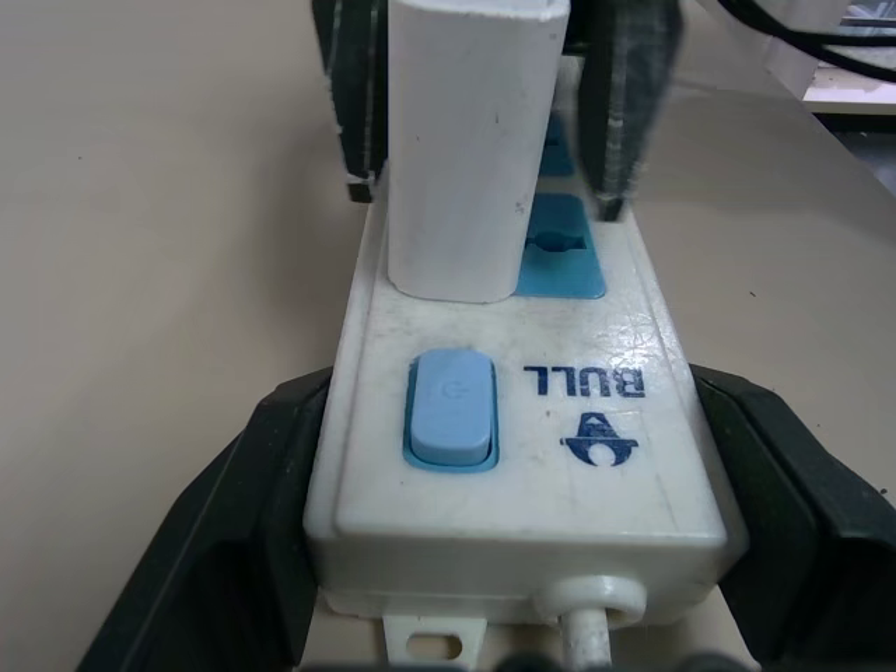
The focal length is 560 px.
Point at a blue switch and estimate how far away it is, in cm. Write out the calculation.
Pixel: (452, 423)
Edge pixels: (409, 409), (493, 409)
Apparent span = 493 - 409 = 84 px
Actual span ≈ 1.2 cm
Depth = focal length · actual span / apparent span = 560 · 1.2 / 84 = 8.0 cm
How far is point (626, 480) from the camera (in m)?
0.075
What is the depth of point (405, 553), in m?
0.071
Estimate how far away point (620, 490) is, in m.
0.073
